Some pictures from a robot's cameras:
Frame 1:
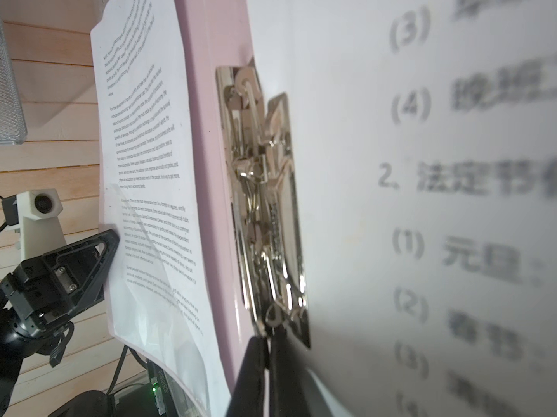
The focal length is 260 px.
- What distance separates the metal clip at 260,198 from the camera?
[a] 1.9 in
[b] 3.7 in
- b
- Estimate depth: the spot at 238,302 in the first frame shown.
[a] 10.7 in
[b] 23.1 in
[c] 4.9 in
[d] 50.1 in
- c
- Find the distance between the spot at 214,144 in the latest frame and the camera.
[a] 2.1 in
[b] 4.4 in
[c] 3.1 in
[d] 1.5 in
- b
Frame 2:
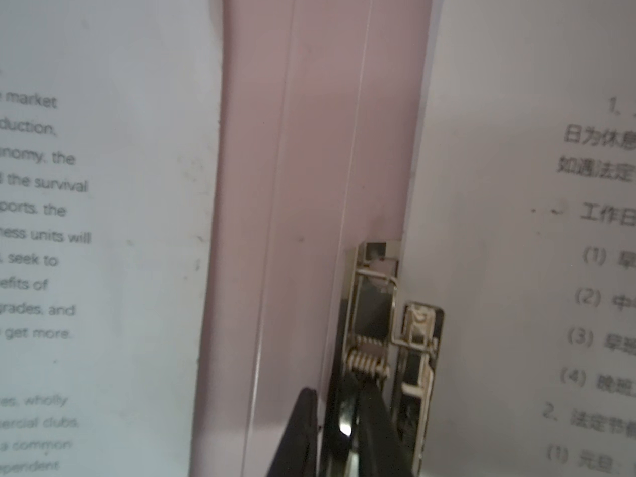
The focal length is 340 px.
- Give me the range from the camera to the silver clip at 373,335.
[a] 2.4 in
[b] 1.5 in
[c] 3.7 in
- c
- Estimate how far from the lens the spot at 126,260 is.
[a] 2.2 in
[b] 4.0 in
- b
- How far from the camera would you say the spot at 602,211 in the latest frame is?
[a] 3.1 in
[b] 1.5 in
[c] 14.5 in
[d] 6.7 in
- a
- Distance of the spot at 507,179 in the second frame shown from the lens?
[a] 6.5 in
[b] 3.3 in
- b
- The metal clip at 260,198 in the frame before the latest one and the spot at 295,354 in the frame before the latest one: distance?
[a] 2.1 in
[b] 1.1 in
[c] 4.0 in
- a
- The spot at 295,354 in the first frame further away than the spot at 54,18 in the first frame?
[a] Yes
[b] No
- b
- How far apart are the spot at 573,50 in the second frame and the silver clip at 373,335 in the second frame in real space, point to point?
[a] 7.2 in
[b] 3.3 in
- b
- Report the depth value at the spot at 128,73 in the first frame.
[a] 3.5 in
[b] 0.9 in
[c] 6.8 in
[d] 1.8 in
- c
